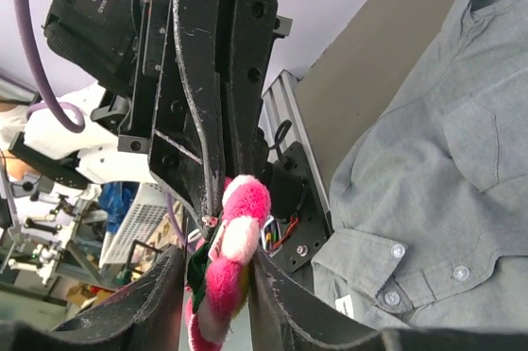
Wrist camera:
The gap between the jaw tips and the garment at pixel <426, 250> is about 9.4 in.
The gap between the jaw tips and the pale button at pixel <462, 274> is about 8.9 in.
